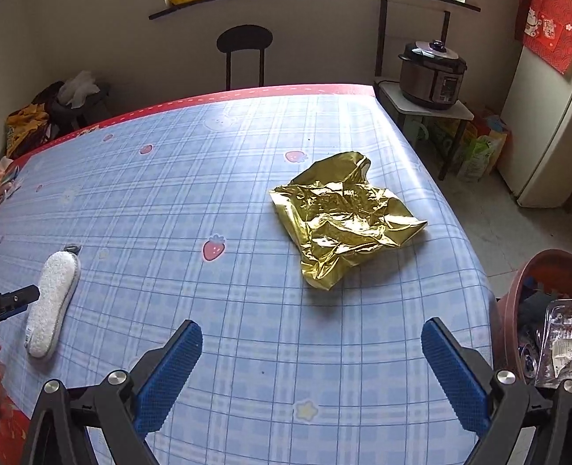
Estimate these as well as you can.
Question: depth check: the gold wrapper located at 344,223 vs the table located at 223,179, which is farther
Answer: My answer is the table.

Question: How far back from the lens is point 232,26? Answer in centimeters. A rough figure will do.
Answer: Maybe 96 cm.

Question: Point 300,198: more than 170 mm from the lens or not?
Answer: Yes.

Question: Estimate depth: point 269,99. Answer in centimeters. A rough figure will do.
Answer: Estimated at 46 cm.

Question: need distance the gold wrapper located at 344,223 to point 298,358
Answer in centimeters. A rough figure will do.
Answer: 13 cm or so.

